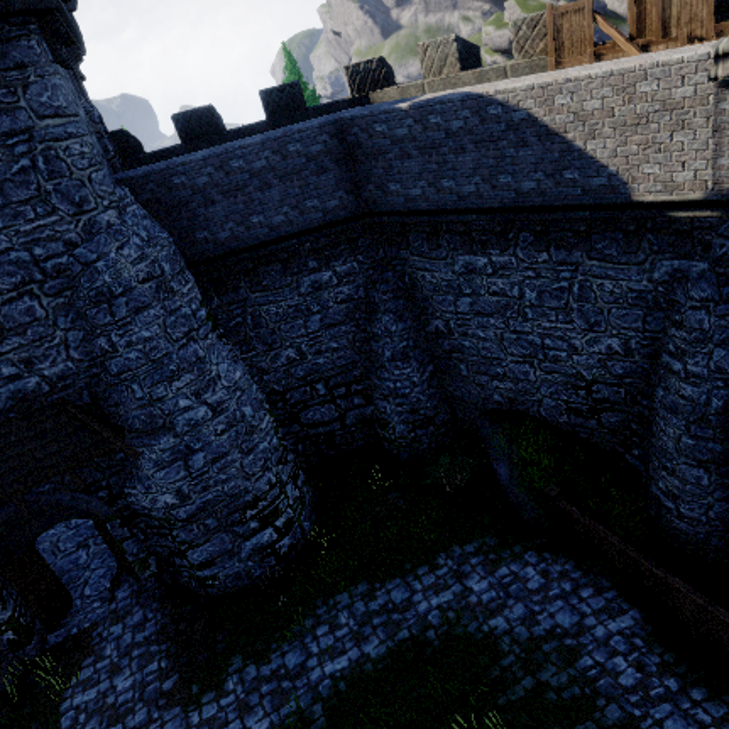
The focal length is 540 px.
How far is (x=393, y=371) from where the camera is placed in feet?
54.4

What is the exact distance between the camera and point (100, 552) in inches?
714

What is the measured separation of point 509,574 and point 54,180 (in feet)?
44.2

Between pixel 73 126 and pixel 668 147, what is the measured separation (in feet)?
38.4

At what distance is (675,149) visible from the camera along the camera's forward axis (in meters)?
9.30

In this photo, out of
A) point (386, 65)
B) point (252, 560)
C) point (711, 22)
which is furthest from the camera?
point (386, 65)

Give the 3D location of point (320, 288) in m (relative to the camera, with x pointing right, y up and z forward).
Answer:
(-1.28, 2.34, 16.00)

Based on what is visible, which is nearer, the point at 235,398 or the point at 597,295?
the point at 597,295

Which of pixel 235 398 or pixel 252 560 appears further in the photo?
pixel 252 560

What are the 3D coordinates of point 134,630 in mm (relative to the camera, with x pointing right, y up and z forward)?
(-5960, -6802, 15290)

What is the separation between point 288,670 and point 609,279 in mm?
11498

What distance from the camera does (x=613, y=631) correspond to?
11.6 m

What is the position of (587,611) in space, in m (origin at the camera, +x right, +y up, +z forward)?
(4.85, -5.24, 12.15)

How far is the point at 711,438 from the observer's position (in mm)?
11516

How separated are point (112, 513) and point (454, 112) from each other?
12976 mm

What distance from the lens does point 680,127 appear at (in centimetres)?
905

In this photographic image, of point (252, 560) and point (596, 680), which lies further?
point (252, 560)

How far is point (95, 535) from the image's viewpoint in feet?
61.9

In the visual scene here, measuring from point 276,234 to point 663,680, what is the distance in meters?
12.9

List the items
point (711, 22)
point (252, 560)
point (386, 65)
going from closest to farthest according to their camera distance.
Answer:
point (711, 22), point (252, 560), point (386, 65)

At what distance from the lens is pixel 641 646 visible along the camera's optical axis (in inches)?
438

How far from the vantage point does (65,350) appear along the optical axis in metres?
12.6

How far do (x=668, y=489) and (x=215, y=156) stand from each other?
44.7 feet
